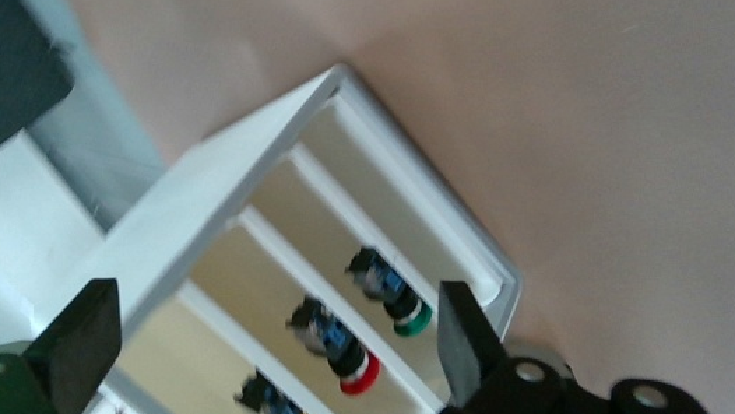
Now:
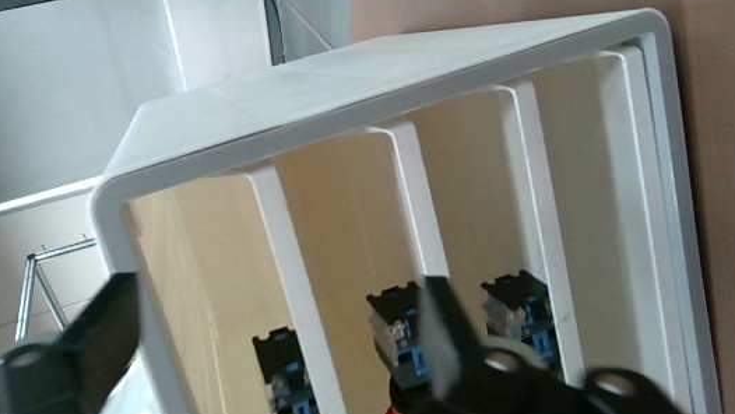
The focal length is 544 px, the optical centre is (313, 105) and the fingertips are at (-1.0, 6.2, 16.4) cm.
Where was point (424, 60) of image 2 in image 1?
[234, 162]
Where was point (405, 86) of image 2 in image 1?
[235, 187]
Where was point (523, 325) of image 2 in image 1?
[377, 276]
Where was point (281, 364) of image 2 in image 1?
[260, 396]
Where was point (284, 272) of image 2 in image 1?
[233, 337]
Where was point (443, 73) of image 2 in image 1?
[252, 164]
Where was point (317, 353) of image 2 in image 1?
[279, 372]
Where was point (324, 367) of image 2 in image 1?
[287, 377]
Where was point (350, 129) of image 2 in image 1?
[219, 231]
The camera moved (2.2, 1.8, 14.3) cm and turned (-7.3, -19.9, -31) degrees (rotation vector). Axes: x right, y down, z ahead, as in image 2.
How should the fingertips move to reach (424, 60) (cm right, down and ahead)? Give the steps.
Same point in image 1: (234, 162)
Lens distortion: small
Corrected for the turn = (234, 162) rotated by (7.3, 19.9, 31) degrees = (416, 97)
Parallax in y = 97 - 60 = 37 px
Pixels from centre = 97 - 105 = -8 px
Depth = (focal length * move down - pixels from centre * move ahead) / parallax = (544 * 1.8 - (-8) * 14.3) / 37 = (979.2 - (-114.4)) / 37 = 1093.6 / 37 = 29.6 cm
Right of the camera = (x - centre x) * depth / focal length = (424 - 313) * 29.6 / 544 = 6.0 cm
Down from the camera = (y - centre y) * depth / focal length = (60 - 105) * 29.6 / 544 = -2.4 cm
From the fingertips = (right, down, depth) - fingertips = (6.0, -2.4, 29.6) - (-1.0, 6.2, 16.4) = (7.0, -8.6, 13.2) cm
Is that point where the fingertips would close? no
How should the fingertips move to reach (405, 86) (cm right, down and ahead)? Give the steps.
Same point in image 1: (235, 187)
Lens distortion: small
Corrected for the turn = (235, 187) rotated by (7.3, 19.9, 31) degrees = (404, 119)
Parallax in y = 119 - 86 = 33 px
Pixels from centre = 119 - 105 = 14 px
Depth = (focal length * move down - pixels from centre * move ahead) / parallax = (544 * 1.8 - 14 * 14.3) / 33 = (979.2 - 200.2) / 33 = 779 / 33 = 23.6 cm
Right of the camera = (x - centre x) * depth / focal length = (405 - 313) * 23.6 / 544 = 4.0 cm
Down from the camera = (y - centre y) * depth / focal length = (86 - 105) * 23.6 / 544 = -0.8 cm
From the fingertips = (right, down, depth) - fingertips = (4.0, -0.8, 23.6) - (-1.0, 6.2, 16.4) = (5.0, -7.0, 7.2) cm
Is that point where the fingertips would close? no
